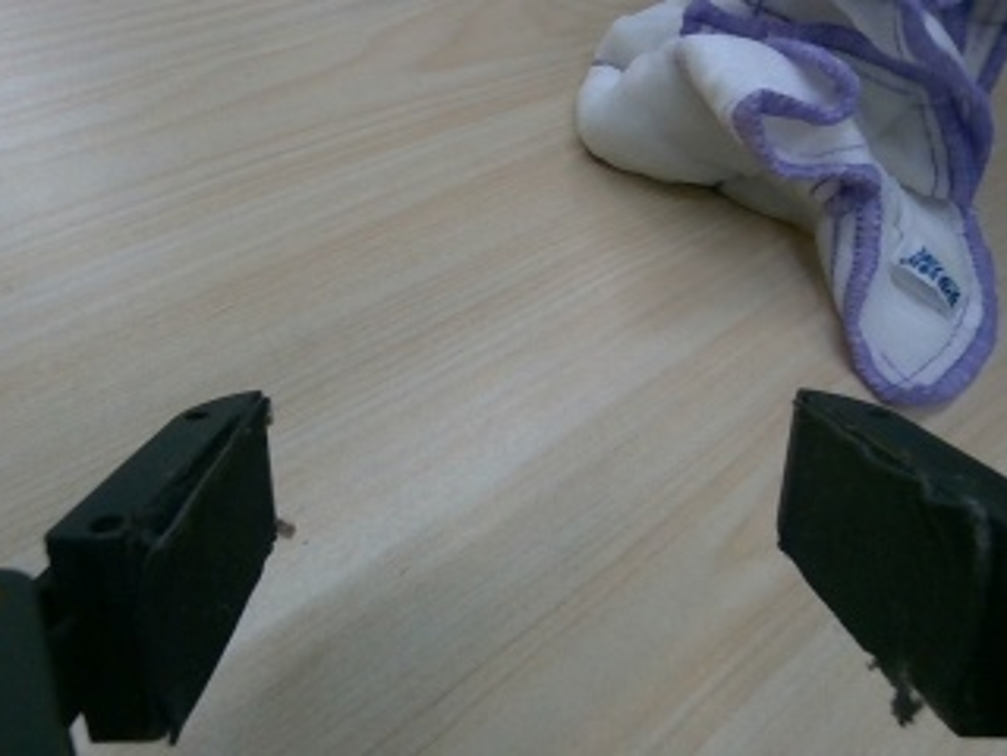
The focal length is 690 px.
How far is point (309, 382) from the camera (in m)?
0.155
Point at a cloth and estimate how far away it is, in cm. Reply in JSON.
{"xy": [816, 143], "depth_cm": 16.9}
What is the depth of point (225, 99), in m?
0.206
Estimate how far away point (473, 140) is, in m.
0.215
